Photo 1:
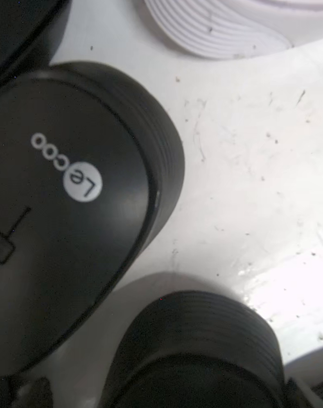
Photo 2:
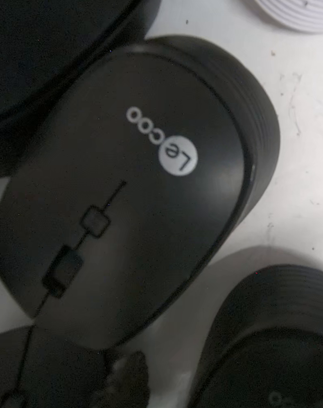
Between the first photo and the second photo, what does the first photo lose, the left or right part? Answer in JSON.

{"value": "left"}

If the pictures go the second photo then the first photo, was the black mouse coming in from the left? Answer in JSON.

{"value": "no"}

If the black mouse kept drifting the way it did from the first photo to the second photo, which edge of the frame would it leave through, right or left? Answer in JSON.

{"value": "right"}

